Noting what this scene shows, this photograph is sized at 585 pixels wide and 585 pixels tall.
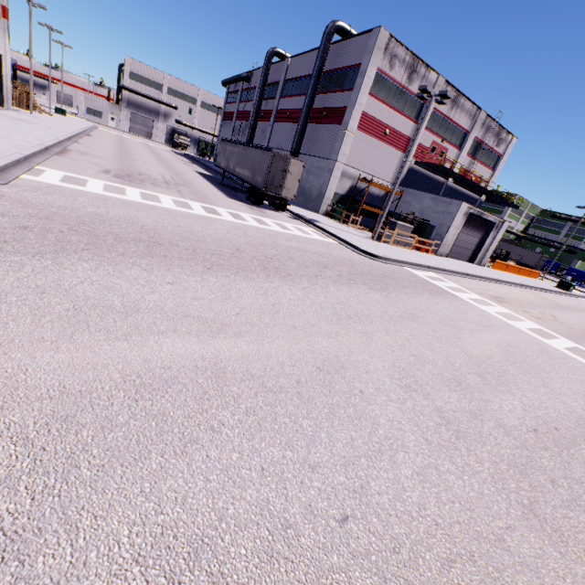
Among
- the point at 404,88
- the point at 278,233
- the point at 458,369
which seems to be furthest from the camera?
the point at 404,88

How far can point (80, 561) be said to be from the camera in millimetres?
2051

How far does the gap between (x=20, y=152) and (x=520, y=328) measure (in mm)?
22248

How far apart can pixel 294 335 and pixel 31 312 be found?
4.19 meters

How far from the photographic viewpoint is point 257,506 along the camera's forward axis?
2.73 meters

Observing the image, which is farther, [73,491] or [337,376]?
[337,376]

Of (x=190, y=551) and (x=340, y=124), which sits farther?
(x=340, y=124)

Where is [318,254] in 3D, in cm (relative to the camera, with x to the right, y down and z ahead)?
(118, -173, 1330)

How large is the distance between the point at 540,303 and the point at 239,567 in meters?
26.0

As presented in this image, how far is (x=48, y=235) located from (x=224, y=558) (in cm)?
738

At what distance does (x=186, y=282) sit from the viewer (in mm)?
6539

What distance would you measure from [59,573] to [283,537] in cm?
163

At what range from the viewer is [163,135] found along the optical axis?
244ft

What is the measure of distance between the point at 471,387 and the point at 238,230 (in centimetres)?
1010

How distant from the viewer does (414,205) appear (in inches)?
1128

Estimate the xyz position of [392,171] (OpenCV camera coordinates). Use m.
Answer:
(10.27, -12.43, 30.02)

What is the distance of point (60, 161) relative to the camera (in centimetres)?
1461

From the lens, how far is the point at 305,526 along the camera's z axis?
2.71 meters

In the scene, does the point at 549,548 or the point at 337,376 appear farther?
the point at 337,376

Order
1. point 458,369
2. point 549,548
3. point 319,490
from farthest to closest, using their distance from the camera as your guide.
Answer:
point 458,369
point 549,548
point 319,490

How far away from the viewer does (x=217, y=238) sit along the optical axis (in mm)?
10625

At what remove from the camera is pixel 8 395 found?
2975 mm

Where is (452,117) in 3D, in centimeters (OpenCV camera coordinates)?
(1666, -1818, 3038)
